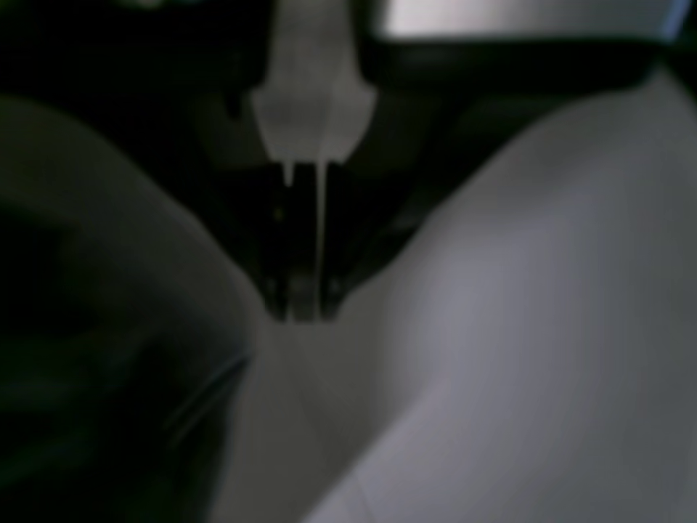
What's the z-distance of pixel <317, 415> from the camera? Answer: Roughly 0.181 metres from the viewpoint.
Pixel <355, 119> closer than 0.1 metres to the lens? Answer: No.
